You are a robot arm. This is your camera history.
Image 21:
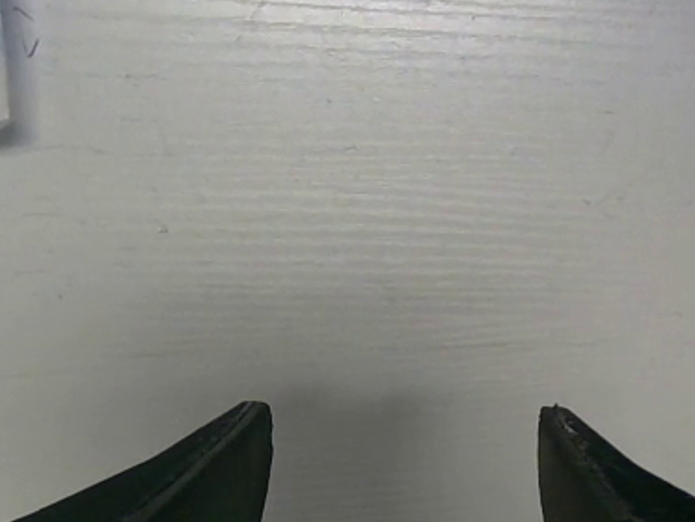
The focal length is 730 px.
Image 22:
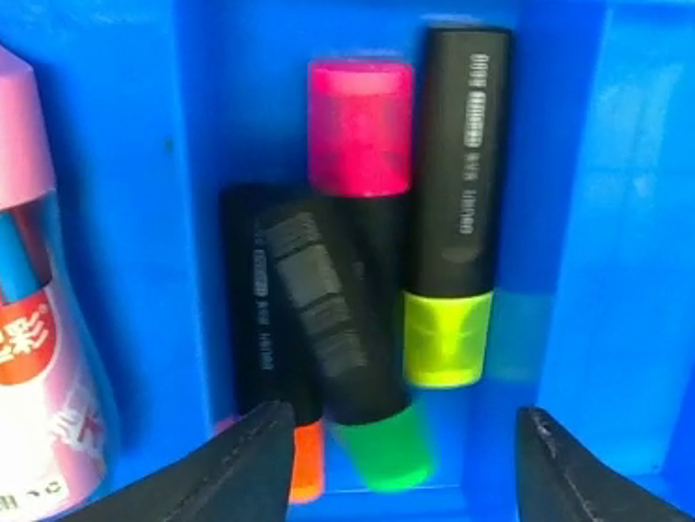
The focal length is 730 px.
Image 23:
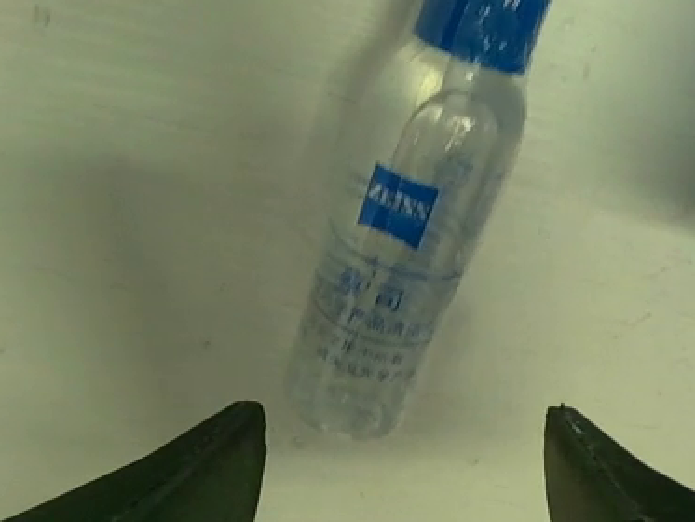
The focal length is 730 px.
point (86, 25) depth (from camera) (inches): 6.2
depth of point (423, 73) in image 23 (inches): 5.5
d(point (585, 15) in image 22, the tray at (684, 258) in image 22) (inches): 4.4
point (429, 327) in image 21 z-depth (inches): 9.1
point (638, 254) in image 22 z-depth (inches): 9.1
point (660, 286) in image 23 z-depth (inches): 7.7
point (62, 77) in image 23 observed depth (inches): 6.3
